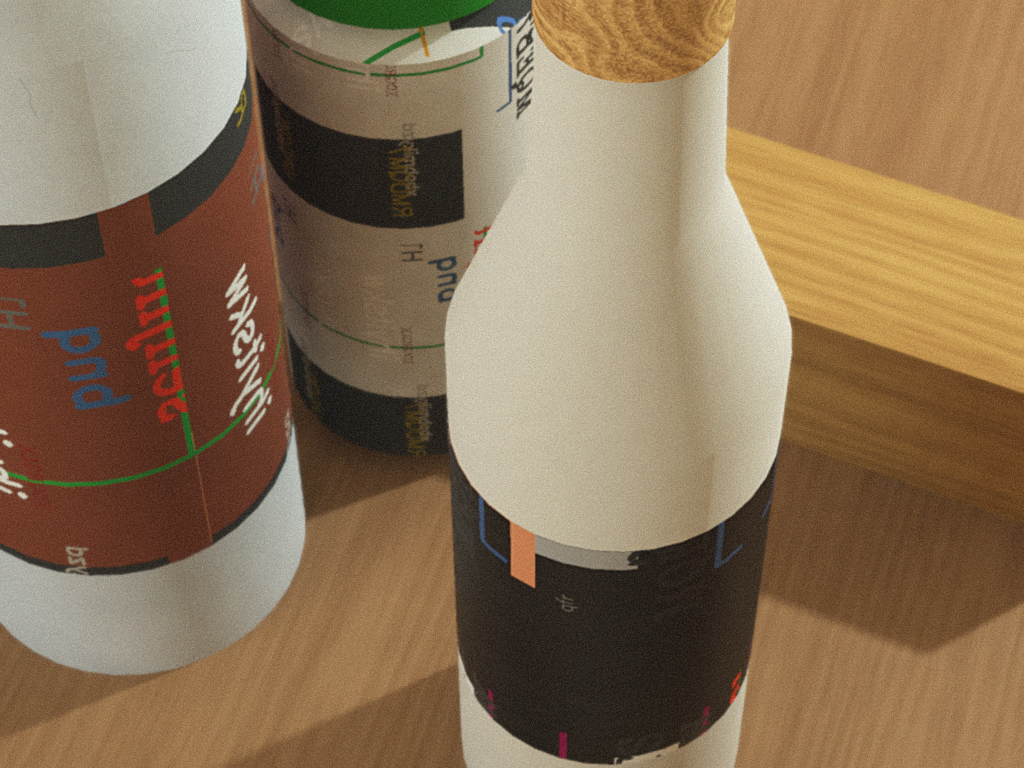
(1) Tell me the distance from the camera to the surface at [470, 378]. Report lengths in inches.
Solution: 16.3 inches
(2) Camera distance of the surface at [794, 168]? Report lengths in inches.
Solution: 22.6 inches
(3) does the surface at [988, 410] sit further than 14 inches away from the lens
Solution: yes
